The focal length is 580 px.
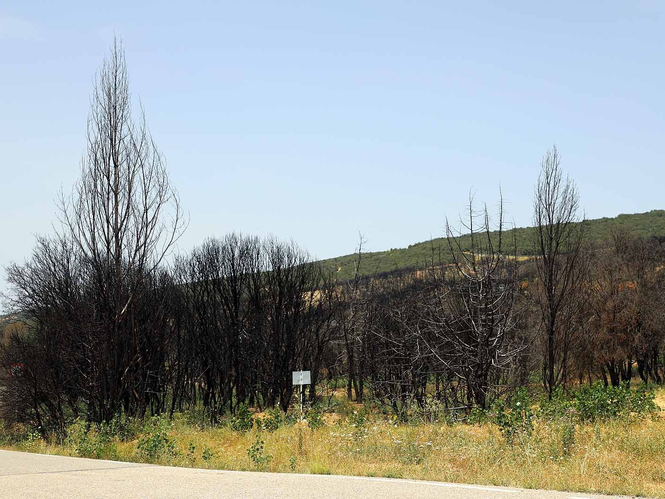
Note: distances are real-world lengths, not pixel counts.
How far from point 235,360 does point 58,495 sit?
2667 cm

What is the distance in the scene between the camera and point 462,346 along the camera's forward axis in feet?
53.4

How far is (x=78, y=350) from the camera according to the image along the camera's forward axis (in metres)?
25.9

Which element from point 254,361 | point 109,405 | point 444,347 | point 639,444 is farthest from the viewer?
point 254,361

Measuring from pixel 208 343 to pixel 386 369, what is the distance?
37.1 ft

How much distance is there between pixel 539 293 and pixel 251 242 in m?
16.4

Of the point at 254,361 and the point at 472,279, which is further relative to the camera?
the point at 254,361

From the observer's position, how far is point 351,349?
37444mm

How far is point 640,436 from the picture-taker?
35.7ft

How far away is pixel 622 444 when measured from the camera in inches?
415

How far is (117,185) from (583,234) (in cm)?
1567

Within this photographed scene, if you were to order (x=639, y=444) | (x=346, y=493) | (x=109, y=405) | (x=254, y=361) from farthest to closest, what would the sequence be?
(x=254, y=361)
(x=109, y=405)
(x=639, y=444)
(x=346, y=493)

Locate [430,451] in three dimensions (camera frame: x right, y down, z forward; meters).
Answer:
(1.81, 3.75, 10.85)

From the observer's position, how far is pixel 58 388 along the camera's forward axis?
2375 centimetres

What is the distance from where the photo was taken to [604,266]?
4134 centimetres

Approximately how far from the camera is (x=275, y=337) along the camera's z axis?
104 feet

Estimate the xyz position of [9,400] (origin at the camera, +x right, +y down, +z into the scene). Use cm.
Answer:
(-1598, 745, 2845)

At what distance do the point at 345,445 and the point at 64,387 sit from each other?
58.8ft

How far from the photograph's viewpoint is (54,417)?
886 inches

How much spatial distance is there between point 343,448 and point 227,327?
23.4 m

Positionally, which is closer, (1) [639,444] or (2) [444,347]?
(1) [639,444]

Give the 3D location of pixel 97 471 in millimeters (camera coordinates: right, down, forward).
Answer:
(-3793, 3589, 9326)
